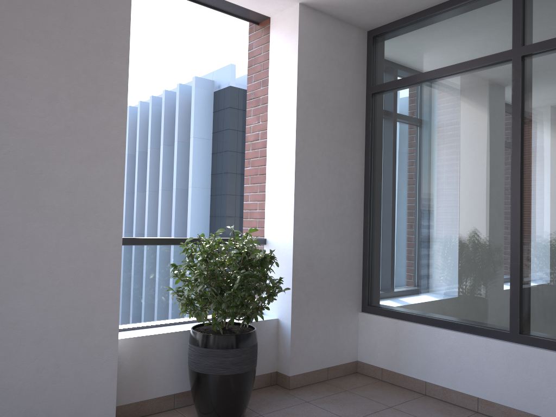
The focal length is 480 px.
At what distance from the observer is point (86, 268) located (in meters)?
2.63

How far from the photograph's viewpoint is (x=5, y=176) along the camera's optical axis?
94.1 inches

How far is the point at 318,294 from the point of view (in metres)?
3.74

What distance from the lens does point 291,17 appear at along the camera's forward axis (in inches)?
146

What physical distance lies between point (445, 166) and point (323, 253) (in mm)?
1126

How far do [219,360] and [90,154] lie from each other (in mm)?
1392

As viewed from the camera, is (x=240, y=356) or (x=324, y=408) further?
(x=324, y=408)

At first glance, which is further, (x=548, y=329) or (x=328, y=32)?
(x=328, y=32)

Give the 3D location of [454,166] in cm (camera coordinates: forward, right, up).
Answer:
(349, 128, 30)

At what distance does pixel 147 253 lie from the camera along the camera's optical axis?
3226 mm

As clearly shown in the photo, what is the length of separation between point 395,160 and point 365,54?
0.99 metres

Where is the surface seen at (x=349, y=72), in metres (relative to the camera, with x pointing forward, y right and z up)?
(4.00, 0.59, 1.13)

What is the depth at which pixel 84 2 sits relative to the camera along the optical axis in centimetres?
264

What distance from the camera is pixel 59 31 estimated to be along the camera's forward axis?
2562mm

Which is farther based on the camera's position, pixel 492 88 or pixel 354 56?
pixel 354 56

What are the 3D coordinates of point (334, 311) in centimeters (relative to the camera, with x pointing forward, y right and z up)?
(385, 45, -83)

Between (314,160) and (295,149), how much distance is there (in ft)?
0.66

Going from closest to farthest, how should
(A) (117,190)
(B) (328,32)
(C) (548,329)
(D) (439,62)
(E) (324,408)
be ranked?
(A) (117,190)
(C) (548,329)
(E) (324,408)
(D) (439,62)
(B) (328,32)

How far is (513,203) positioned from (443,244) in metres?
0.59

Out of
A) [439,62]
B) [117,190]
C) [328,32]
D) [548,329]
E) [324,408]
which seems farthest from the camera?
[328,32]

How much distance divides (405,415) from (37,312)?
2.31 metres

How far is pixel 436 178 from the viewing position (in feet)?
11.8

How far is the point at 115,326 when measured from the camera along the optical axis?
2.73 m
